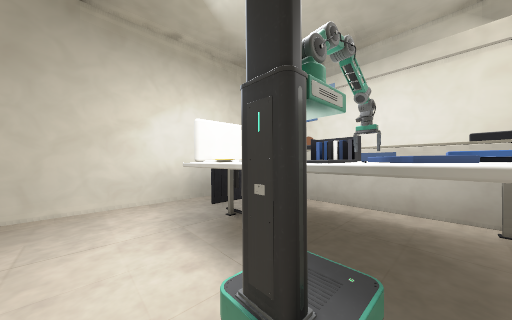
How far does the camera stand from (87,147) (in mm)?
2730

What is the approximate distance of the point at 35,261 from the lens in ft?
4.675

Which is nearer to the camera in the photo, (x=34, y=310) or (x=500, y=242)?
(x=34, y=310)

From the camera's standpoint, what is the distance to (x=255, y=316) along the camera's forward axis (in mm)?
597

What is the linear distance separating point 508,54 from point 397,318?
3.533 metres

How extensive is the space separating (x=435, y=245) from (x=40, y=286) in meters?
2.863

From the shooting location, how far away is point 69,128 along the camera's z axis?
8.550 ft

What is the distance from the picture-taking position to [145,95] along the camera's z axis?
3235mm

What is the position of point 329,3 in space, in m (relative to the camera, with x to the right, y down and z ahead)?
(1.063, -2.263, 2.767)

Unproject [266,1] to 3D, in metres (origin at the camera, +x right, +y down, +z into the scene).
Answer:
(0.033, -0.498, 0.601)

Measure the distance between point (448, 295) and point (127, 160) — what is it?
3767 millimetres

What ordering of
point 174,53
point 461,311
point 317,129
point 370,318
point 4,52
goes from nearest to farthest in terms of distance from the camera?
point 370,318 → point 461,311 → point 4,52 → point 174,53 → point 317,129

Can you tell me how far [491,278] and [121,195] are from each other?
400.3 cm

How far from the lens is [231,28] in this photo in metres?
3.276

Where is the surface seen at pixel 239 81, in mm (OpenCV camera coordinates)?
(-397, -1890, 4607)

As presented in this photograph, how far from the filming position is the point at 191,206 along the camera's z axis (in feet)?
10.168

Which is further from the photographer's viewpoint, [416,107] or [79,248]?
[416,107]

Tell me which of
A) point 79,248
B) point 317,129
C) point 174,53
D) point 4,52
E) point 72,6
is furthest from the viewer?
point 317,129

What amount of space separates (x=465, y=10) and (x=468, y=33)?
600 mm

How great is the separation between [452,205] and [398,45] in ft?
9.487

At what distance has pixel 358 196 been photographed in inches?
116.01

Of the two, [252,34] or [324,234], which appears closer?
[252,34]

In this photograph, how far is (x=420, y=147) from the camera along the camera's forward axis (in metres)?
2.410
